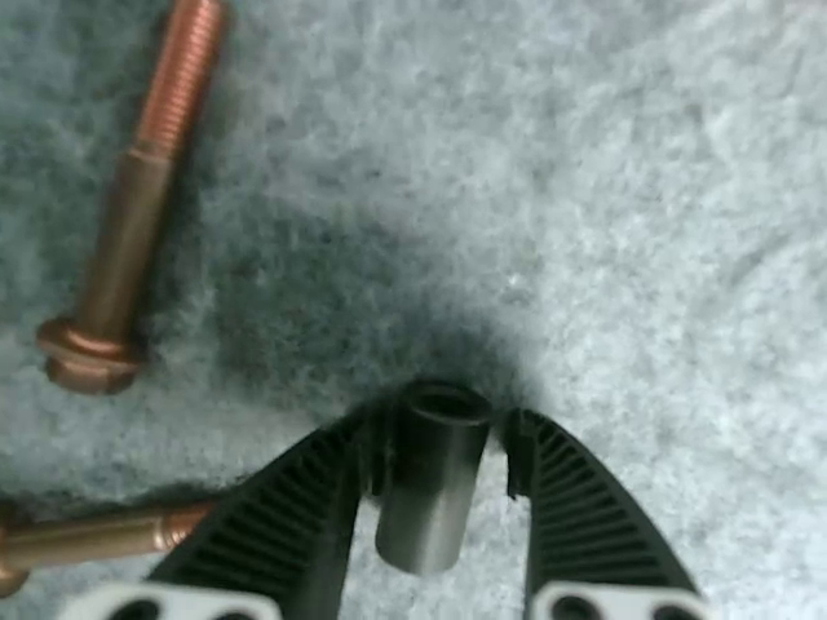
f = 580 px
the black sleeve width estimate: 16 mm
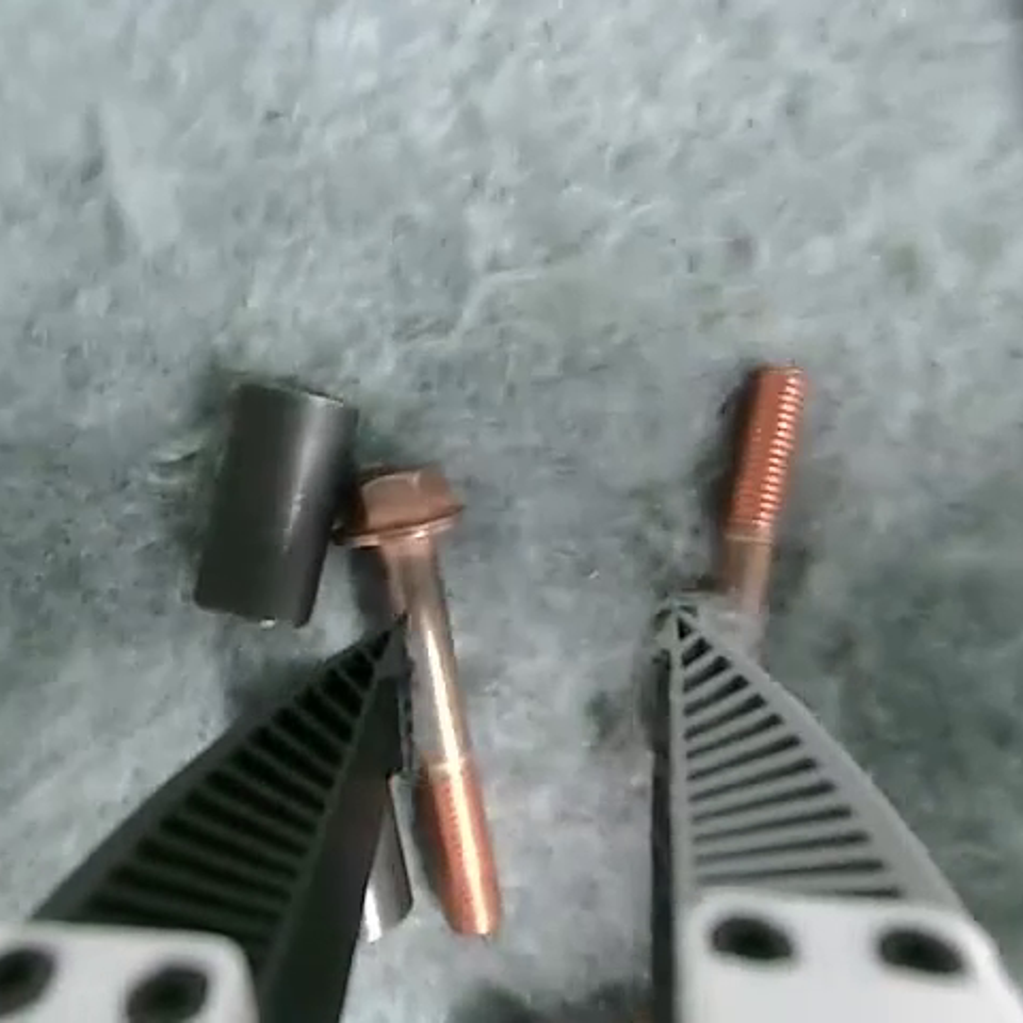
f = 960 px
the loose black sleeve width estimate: 20 mm
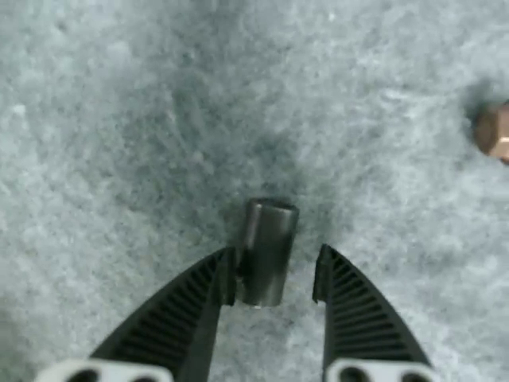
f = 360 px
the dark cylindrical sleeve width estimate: 17 mm
